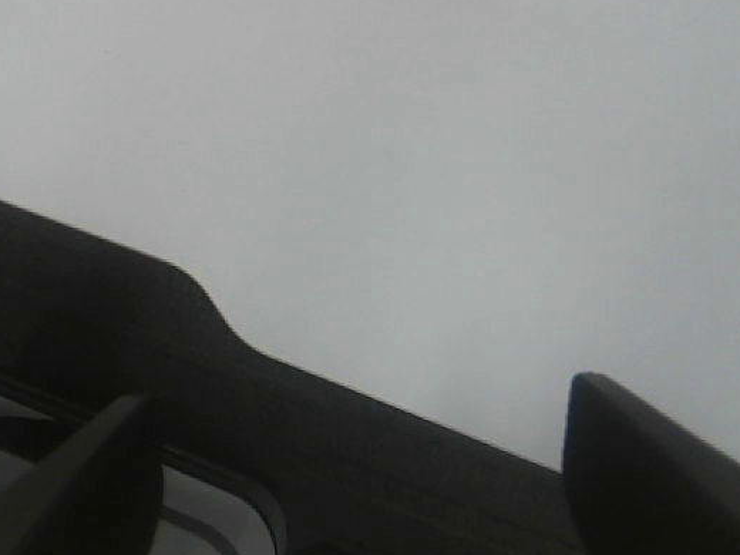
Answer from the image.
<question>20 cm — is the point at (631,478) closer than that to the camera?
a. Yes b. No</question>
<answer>a</answer>
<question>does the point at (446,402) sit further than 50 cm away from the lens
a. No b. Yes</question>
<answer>a</answer>
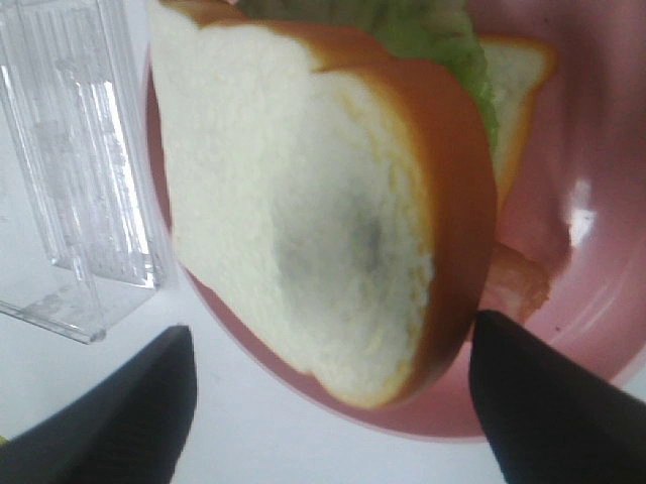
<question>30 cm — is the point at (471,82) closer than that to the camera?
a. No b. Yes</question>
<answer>b</answer>
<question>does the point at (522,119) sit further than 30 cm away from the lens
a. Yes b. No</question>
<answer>b</answer>
